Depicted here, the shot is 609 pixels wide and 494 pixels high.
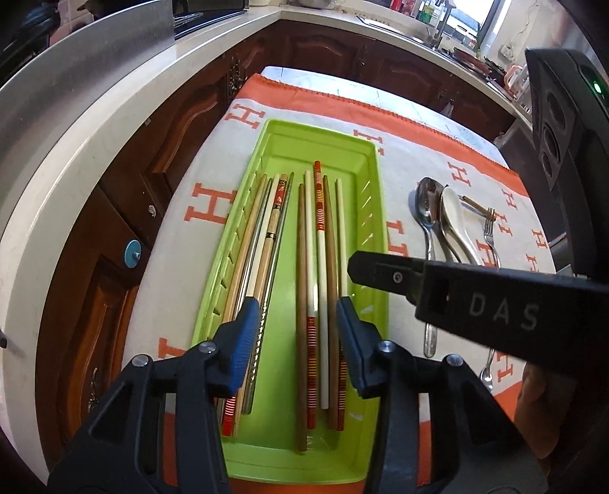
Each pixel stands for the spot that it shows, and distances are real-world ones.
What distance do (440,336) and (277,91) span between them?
39.7 centimetres

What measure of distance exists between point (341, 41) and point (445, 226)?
765mm

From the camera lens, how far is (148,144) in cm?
22.1

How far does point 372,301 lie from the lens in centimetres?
15.9

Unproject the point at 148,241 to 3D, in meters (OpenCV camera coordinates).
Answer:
(-0.205, 0.004, 0.272)

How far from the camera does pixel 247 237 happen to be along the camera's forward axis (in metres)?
0.192

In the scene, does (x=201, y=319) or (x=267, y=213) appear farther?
(x=267, y=213)

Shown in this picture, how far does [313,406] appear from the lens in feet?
0.443

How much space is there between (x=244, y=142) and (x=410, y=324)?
26.0 cm

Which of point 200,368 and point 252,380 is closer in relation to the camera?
point 200,368

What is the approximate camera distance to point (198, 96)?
0.308 meters

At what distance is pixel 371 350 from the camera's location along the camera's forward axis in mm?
78

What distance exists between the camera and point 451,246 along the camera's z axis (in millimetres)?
228

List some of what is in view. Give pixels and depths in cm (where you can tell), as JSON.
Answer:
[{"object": "pale counter", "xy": [77, 152]}, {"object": "green tray", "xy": [381, 212], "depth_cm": 17.9}, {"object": "steel chopstick", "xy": [281, 216], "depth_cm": 20.9}]

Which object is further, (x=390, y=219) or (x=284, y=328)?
(x=390, y=219)

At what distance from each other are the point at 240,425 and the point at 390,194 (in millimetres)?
272

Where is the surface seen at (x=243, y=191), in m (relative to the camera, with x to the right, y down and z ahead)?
(-0.041, -0.035, 0.168)

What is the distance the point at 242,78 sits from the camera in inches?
18.24
